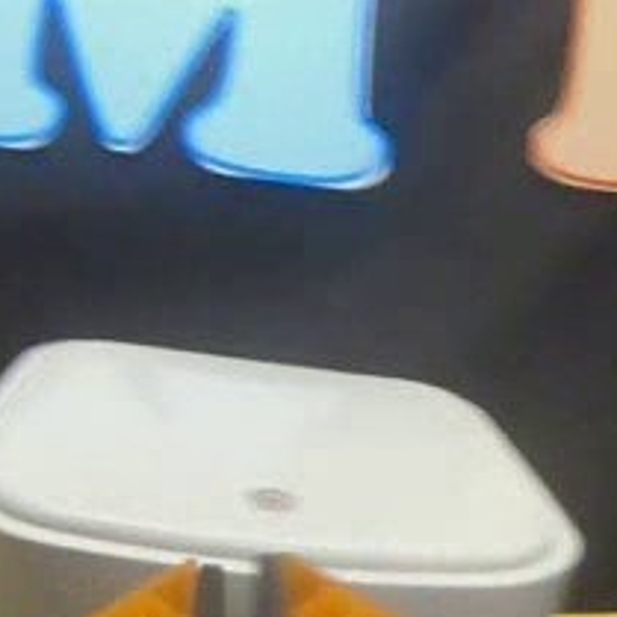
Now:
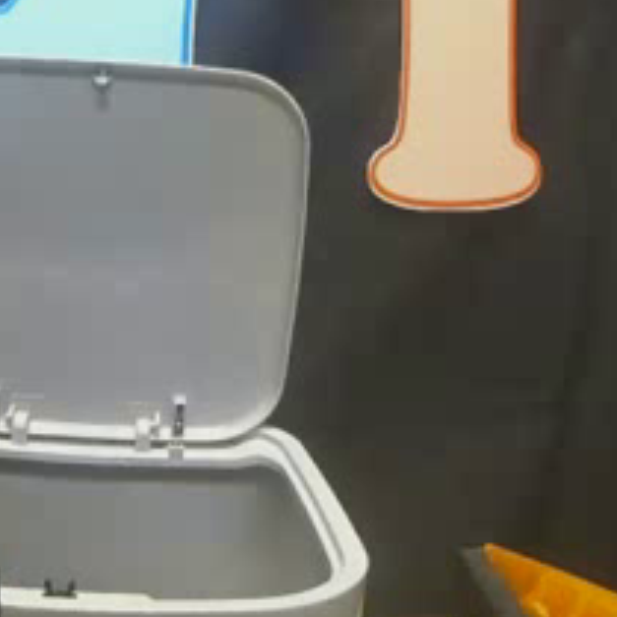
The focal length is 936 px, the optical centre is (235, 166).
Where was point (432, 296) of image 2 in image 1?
[584, 277]
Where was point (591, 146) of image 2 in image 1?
out of view
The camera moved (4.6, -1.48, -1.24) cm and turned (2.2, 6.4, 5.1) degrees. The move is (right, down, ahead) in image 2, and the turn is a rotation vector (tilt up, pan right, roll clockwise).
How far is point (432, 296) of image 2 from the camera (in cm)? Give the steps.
Same point in image 1: (584, 277)
Lens distortion: too large to triangulate
Estimated depth ≈ 75.0 cm
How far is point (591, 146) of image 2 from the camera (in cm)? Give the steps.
Same point in image 1: out of view, so can't triangulate
Estimated depth ≈ 79.0 cm
